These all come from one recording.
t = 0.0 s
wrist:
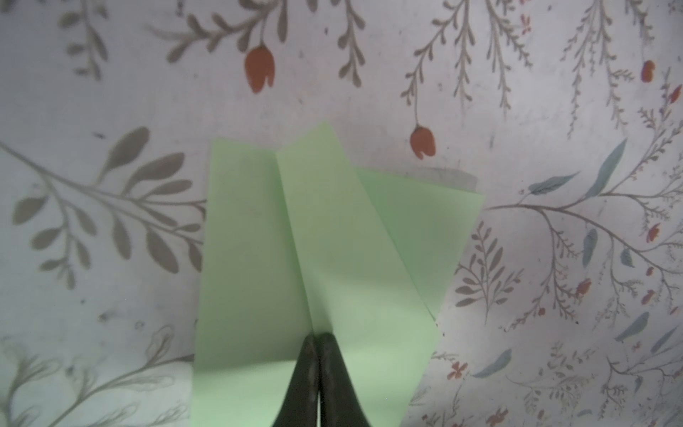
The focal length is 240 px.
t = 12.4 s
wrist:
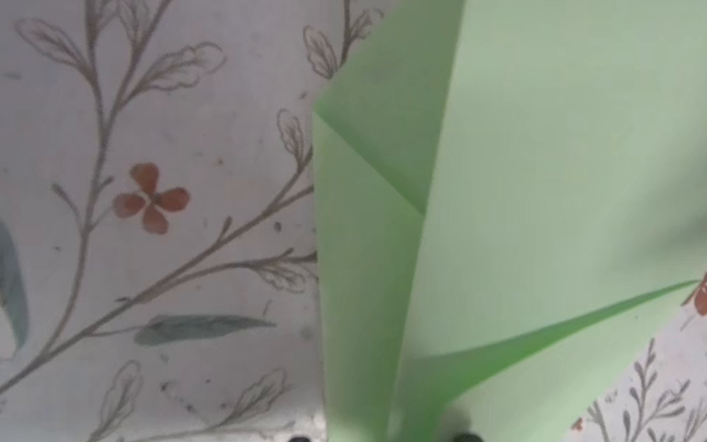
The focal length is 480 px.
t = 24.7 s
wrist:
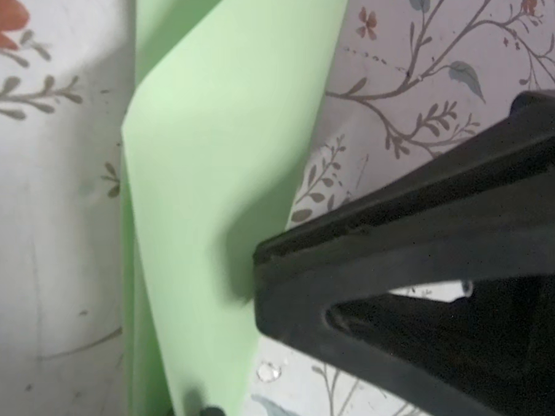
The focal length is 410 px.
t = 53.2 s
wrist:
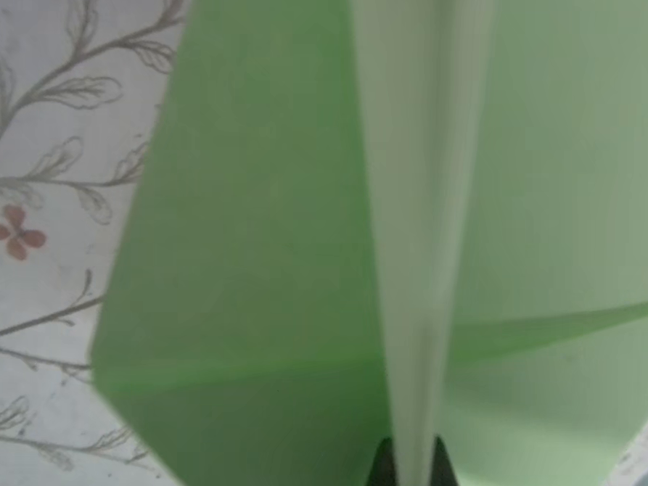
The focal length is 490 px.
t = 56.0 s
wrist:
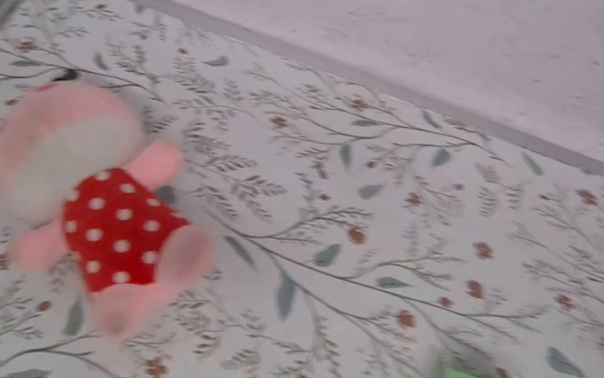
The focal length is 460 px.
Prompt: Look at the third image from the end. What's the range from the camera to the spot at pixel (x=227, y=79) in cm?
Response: About 10.5 cm.

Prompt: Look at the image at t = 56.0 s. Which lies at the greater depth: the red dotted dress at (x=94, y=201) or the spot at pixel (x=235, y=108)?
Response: The spot at pixel (x=235, y=108).

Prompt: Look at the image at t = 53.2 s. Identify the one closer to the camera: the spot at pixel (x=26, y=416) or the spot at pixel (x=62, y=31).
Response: The spot at pixel (x=62, y=31).

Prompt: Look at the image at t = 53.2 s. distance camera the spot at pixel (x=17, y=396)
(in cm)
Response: About 14.4 cm.

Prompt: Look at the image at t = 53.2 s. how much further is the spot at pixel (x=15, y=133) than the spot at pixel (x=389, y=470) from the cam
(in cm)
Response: About 3.4 cm.

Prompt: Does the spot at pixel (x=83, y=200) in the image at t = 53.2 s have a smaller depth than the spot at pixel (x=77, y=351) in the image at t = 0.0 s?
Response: No.

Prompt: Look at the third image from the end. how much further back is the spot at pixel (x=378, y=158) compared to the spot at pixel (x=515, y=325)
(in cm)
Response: About 3.9 cm.

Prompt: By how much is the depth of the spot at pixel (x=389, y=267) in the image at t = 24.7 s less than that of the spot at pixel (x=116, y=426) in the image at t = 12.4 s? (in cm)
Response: 3.0 cm.

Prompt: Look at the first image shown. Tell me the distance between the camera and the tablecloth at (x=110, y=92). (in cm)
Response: About 5.7 cm.

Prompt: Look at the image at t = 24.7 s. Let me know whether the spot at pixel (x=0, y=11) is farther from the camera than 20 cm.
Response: No.

